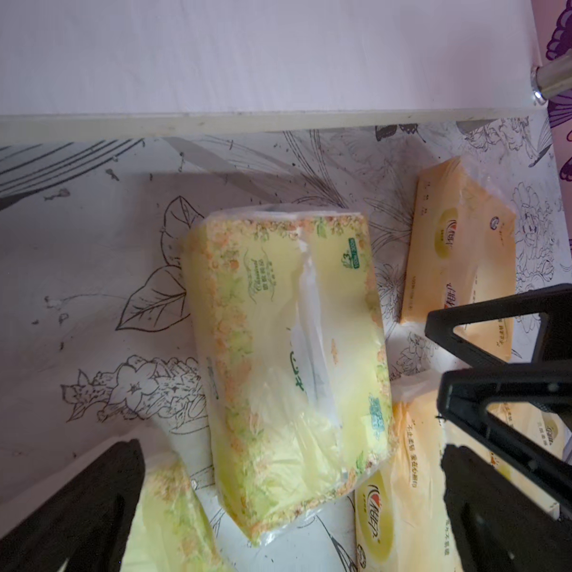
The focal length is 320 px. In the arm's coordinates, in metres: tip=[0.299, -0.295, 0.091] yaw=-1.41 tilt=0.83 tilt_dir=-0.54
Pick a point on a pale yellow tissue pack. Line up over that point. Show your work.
Pale yellow tissue pack: at (278, 272)
Spot straight below the gripper: (248, 435)
Offset right in the image ≈ 0.010 m
Offset up in the image ≈ 0.057 m
Image right, in the arm's axes = (cos(yaw), sin(yaw)) = (cos(-1.41), sin(-1.41)) = (0.160, -0.987)
Image up, in the arm's axes = (-sin(yaw), cos(yaw)) = (0.987, 0.160)
Move = offset right * image right + offset up * image up = 0.010 * (0.160, -0.987) + 0.057 * (0.987, 0.160) = (0.058, -0.001) m
Target = tip + move = (0.299, -0.295) + (0.058, -0.001) = (0.357, -0.296) m
Distance to move = sqrt(0.058^2 + (-0.001)^2) = 0.058 m
Already lined up (within 0.02 m)? 0.058 >= 0.02, so no
